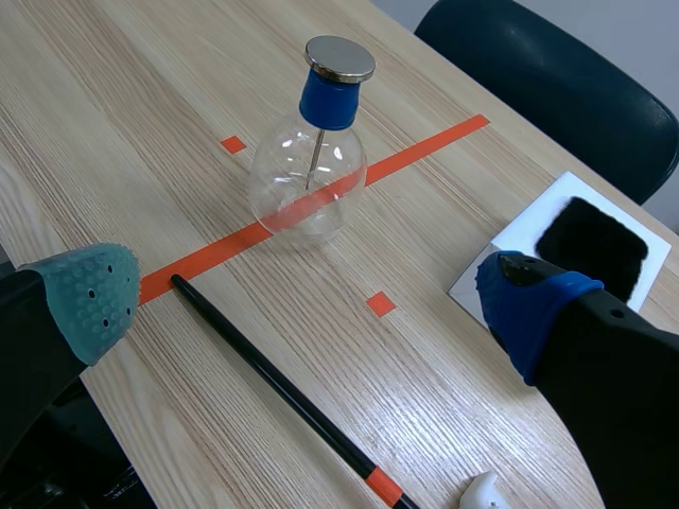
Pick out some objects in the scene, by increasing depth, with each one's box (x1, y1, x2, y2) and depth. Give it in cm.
black rod: [171, 275, 418, 509], 25.7 cm
clear glass flask: [248, 36, 375, 242], 30.1 cm
white square box: [449, 172, 671, 326], 32.9 cm
dark blue chair: [415, 0, 679, 204], 58.5 cm

